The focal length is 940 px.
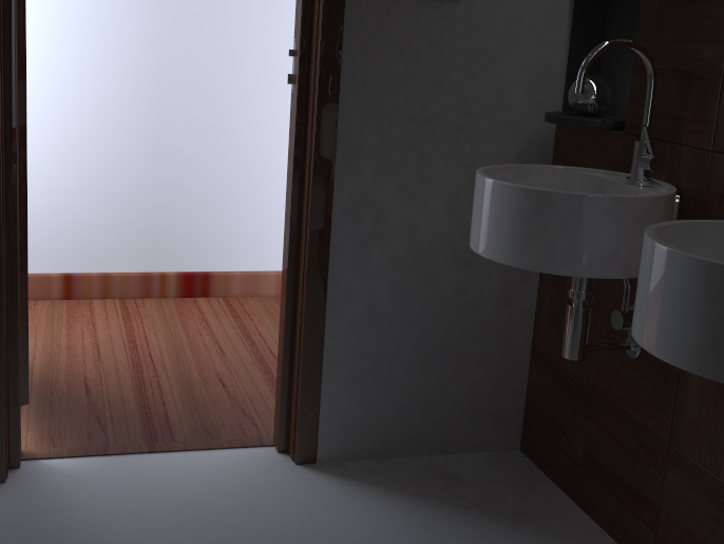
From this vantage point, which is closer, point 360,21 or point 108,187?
point 360,21

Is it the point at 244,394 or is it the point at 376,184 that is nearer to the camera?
the point at 376,184

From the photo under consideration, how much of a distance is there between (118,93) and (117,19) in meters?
0.29

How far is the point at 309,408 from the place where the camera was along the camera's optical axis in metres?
2.52

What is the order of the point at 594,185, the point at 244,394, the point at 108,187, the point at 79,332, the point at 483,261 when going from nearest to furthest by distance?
the point at 594,185 → the point at 483,261 → the point at 244,394 → the point at 79,332 → the point at 108,187

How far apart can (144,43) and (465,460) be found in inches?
82.1

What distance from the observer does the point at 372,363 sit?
2.54 m

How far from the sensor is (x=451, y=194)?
2481 mm

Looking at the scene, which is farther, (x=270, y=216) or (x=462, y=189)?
(x=270, y=216)

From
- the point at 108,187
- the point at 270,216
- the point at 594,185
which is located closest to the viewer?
the point at 594,185

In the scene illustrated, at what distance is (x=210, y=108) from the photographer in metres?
3.79

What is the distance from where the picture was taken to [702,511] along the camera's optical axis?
1999 millimetres

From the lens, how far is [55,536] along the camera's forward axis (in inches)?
82.9

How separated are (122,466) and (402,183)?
1.04 meters

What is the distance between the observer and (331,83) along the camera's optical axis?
7.56ft

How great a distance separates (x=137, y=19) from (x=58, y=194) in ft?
2.53

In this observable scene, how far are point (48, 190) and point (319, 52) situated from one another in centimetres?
183

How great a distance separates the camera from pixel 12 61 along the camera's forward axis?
2134mm

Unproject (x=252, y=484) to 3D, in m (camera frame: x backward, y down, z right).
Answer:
(-2.42, 0.55, -0.28)

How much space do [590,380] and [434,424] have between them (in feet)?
1.55

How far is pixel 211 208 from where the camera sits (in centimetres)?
390

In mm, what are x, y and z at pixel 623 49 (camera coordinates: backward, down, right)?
(-2424, -571, 667)

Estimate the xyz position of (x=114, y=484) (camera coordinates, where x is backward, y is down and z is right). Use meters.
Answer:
(-2.36, 0.54, -0.63)
